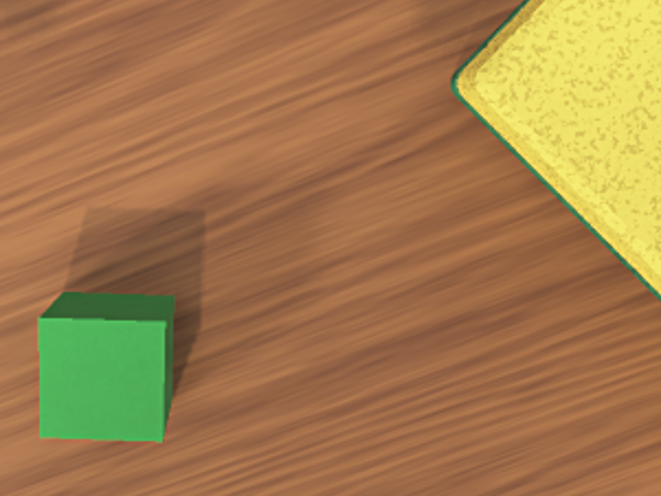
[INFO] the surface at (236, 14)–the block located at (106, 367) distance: 8 cm
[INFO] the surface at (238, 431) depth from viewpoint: 21 cm
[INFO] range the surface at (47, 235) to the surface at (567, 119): 11 cm
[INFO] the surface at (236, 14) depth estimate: 19 cm
